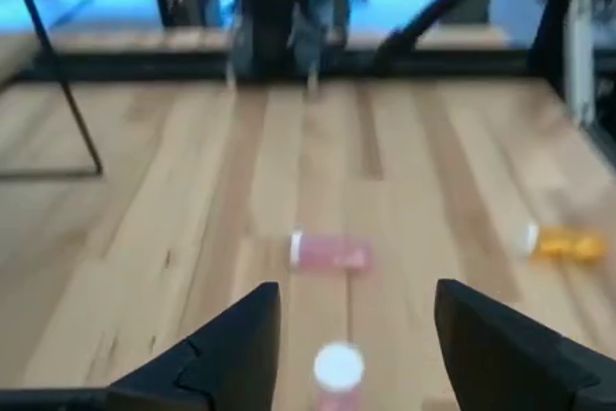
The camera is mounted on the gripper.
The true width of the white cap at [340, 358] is 2.5 centimetres.
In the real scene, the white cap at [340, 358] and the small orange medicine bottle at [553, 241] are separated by 22.9 centimetres, point to point.
